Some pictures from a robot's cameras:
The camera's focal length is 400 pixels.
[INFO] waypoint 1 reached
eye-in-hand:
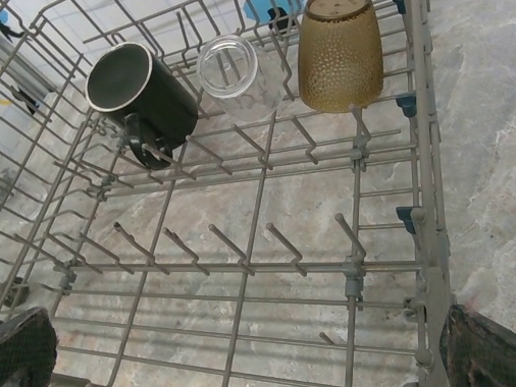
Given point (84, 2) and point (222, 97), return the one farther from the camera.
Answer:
Point (84, 2)
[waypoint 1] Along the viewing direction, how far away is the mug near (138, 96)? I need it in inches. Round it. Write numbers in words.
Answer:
Fourteen inches
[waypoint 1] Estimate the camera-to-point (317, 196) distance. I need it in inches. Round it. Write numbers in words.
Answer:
Fifteen inches
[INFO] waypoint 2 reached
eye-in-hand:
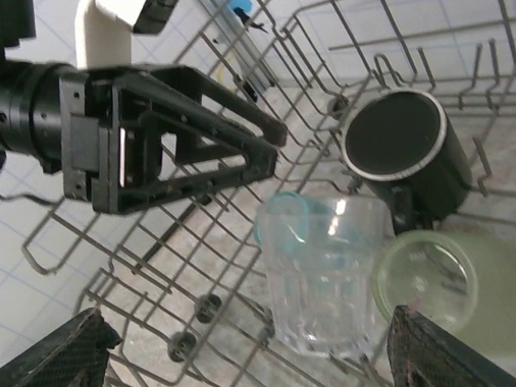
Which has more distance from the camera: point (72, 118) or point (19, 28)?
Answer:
Point (19, 28)
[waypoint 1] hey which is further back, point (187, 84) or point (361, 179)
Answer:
Point (187, 84)
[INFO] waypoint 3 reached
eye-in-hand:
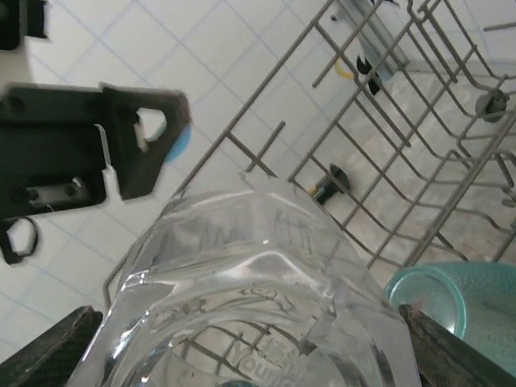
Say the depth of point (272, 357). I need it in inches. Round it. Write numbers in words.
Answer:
Three inches
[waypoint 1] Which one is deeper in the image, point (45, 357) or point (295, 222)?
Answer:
Point (295, 222)
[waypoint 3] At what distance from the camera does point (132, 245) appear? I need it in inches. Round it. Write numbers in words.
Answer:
Twenty-seven inches
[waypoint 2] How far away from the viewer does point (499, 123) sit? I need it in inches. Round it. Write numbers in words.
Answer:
Seventeen inches
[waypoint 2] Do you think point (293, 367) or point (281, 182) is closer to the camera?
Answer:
Point (293, 367)
